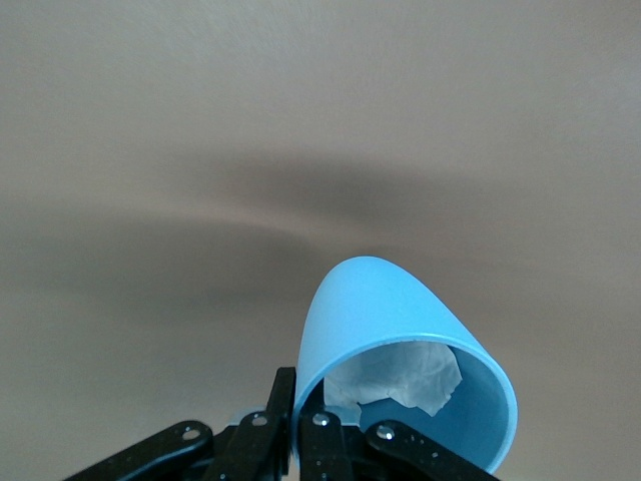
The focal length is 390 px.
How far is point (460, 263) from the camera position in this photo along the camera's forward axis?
0.287 metres

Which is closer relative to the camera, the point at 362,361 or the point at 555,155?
the point at 362,361

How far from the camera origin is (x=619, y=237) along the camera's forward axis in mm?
291

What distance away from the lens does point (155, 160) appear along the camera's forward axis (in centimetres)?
24.1

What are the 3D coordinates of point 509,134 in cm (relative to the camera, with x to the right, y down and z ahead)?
(12.2, -7.2, 25.3)

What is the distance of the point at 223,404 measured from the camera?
1.046 ft

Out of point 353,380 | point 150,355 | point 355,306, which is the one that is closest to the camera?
point 355,306

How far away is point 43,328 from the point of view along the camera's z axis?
27.8 cm

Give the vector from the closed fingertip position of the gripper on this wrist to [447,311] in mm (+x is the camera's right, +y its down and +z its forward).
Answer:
(63, -34, 1)

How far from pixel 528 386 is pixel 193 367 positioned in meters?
0.287

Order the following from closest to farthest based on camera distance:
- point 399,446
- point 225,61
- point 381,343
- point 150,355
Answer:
point 399,446, point 381,343, point 225,61, point 150,355

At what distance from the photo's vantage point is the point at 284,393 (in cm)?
13.9

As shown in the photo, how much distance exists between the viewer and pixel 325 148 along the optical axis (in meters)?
0.247

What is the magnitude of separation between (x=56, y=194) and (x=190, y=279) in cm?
9.8

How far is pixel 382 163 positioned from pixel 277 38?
97 millimetres

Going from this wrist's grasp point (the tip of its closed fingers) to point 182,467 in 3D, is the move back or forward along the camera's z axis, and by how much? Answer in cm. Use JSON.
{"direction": "back", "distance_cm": 6.1}

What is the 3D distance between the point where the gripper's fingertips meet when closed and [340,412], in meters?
0.030

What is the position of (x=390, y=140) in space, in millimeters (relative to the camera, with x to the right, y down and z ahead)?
(43, -67, 249)

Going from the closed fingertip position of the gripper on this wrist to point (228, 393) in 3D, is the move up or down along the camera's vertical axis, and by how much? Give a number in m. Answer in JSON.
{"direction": "down", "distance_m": 0.059}

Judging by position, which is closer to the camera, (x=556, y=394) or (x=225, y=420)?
(x=225, y=420)

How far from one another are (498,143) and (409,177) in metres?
0.062

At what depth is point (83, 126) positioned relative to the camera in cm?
23.0

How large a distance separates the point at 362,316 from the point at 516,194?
18.3 centimetres

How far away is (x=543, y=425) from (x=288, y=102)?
36.6cm

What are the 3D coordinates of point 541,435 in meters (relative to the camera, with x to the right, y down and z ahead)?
(0.208, 0.182, 0.368)

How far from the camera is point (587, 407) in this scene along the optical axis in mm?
358

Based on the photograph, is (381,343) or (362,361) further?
(362,361)
